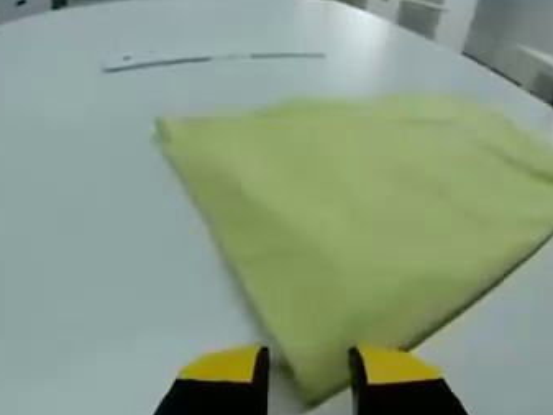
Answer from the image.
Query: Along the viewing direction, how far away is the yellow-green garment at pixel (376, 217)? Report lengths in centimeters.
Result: Somewhere near 19.8 cm.
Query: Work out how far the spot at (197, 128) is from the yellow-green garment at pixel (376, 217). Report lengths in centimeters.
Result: Close to 14.1 cm.
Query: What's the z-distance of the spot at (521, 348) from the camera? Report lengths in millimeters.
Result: The camera is 136 mm from the spot at (521, 348).
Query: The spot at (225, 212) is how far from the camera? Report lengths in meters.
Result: The depth is 0.186 m.
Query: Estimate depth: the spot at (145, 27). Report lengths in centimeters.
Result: It's roughly 49.4 cm from the lens.
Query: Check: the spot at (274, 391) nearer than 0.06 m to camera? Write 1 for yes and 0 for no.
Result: 0
